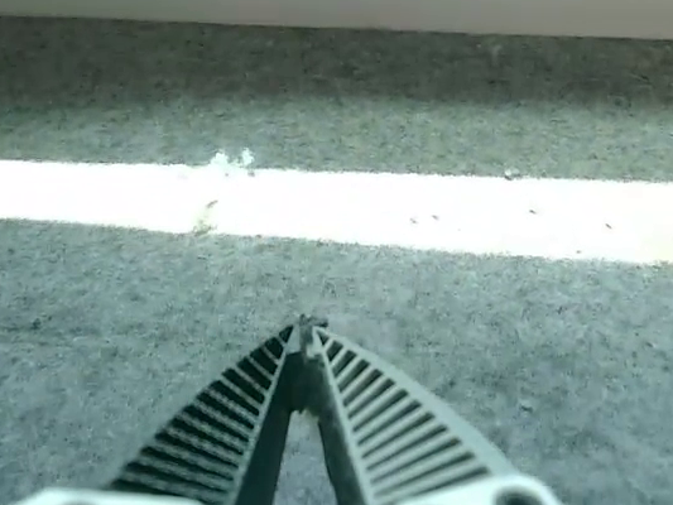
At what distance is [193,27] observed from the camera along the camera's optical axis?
1.506 ft

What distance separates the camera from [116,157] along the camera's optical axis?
13.97 inches

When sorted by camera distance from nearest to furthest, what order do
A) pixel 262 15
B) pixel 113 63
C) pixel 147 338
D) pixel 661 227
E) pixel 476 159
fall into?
pixel 147 338
pixel 661 227
pixel 476 159
pixel 113 63
pixel 262 15

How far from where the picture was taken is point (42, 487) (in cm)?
22.7

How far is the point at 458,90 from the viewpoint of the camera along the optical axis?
41.5 centimetres

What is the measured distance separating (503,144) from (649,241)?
0.352ft

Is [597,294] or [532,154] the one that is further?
[532,154]

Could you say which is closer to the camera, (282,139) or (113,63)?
(282,139)

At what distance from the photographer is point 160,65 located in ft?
1.39

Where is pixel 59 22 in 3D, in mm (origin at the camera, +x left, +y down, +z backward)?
(222, -185, -458)

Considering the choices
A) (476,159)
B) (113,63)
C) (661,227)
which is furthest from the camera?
(113,63)

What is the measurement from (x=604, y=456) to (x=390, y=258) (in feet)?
0.44

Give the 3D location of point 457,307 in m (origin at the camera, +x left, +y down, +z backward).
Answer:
(-0.062, 0.028, -0.290)

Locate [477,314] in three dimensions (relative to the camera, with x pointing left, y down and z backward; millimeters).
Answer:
(-71, 31, -287)

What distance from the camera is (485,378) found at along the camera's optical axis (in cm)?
26.4

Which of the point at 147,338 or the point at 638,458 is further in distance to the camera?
the point at 147,338

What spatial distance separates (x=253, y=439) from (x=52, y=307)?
0.23 metres

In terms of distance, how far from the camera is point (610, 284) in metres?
0.30

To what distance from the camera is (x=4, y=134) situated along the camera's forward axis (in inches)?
14.41

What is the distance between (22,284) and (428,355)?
20.6 centimetres

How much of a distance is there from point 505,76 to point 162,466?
409 mm

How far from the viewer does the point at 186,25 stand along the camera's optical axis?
46.0 centimetres

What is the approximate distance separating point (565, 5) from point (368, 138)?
21.5cm
